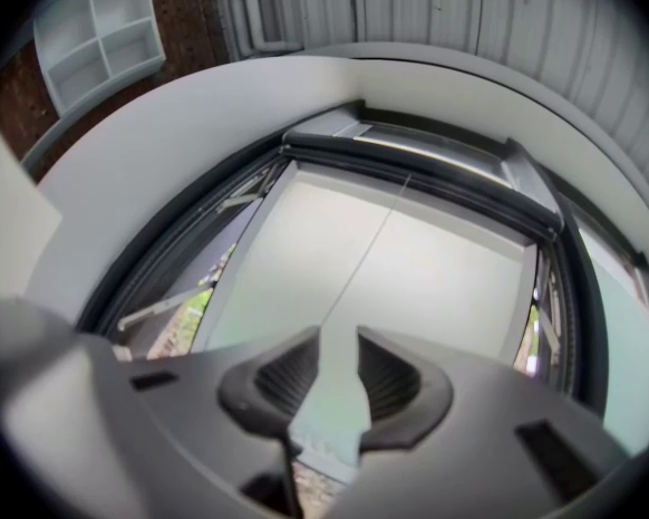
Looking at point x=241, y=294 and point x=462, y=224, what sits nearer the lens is point x=462, y=224.
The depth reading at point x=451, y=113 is 56.7 centimetres.
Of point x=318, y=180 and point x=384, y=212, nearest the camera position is point x=384, y=212.
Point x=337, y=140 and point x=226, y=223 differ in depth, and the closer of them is point x=337, y=140.
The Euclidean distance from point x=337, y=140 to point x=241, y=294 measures 53.7 centimetres.
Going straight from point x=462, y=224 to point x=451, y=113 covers 78.3 centimetres.
